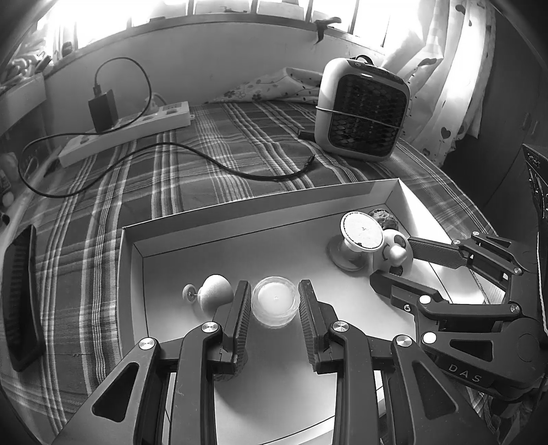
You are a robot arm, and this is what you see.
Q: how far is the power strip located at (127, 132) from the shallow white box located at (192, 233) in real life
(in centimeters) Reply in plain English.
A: They're about 25.5cm apart.
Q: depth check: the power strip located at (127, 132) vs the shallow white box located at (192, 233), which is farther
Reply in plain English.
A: The power strip is farther.
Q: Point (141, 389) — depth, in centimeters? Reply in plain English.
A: Approximately 4.2cm.
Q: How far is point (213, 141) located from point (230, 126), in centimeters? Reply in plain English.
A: approx 6.3cm
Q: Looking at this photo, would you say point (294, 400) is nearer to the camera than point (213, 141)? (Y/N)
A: Y
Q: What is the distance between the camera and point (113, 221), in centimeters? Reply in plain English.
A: Looks like 15.5cm.
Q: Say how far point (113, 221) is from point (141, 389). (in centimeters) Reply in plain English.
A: Roughly 16.8cm.
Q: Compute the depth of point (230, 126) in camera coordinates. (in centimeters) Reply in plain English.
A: Around 29.3cm.
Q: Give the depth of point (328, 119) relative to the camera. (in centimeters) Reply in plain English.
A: The depth is 21.9cm.
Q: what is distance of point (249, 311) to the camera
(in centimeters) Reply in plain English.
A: Point (249, 311) sits about 10.3cm away.
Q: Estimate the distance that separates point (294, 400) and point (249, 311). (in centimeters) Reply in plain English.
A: The distance is about 6.0cm.
